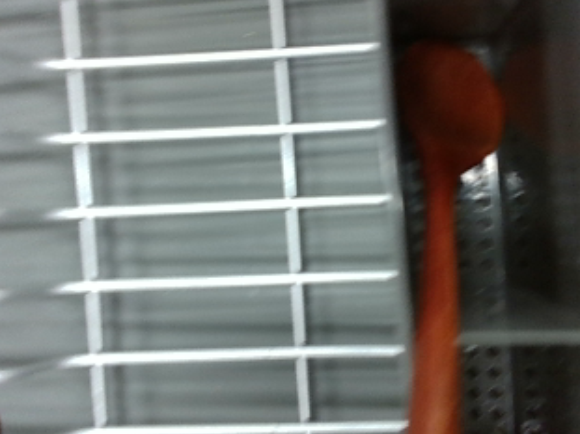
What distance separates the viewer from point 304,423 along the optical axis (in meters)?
0.23

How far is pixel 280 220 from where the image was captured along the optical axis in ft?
0.79

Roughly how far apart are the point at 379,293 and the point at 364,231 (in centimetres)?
2.7

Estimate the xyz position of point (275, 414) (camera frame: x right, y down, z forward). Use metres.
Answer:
(-0.006, 0.085, 0.246)

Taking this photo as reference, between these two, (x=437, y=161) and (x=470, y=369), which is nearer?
(x=437, y=161)

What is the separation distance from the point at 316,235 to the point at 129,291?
8.6 centimetres

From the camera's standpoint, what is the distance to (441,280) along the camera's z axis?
0.13 metres

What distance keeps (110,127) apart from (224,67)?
56 millimetres

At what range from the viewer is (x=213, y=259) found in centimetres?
24.7

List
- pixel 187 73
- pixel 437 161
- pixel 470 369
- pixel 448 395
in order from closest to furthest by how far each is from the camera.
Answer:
1. pixel 448 395
2. pixel 437 161
3. pixel 470 369
4. pixel 187 73

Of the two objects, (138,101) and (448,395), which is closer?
(448,395)

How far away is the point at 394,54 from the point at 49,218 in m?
0.16

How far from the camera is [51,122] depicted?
255 mm

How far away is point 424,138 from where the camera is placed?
0.17 meters

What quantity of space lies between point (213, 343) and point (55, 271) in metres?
0.08

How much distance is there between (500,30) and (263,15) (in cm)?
9.5

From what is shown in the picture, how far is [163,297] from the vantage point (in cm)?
25.0

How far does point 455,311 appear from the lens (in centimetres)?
13.0

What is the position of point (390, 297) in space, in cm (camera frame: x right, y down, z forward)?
(4.2, 3.4, 23.7)

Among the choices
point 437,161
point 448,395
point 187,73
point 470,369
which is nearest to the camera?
point 448,395

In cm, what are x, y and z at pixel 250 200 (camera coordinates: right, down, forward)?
(-1.7, -0.7, 24.3)

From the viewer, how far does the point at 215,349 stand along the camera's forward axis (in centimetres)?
24.8

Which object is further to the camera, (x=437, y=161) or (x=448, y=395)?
(x=437, y=161)
